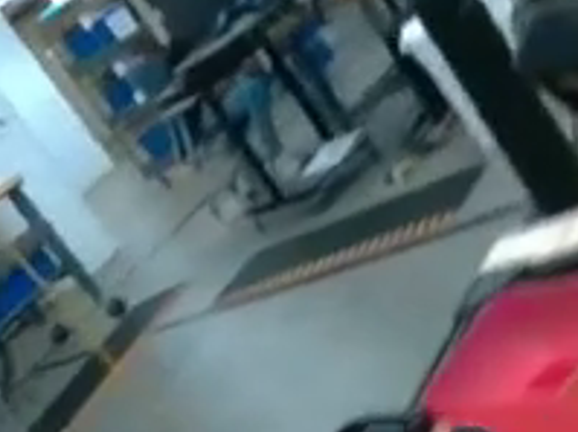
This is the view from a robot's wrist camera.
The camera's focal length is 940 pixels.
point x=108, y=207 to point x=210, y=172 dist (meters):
0.8
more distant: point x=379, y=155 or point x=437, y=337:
point x=379, y=155
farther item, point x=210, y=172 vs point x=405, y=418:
point x=210, y=172
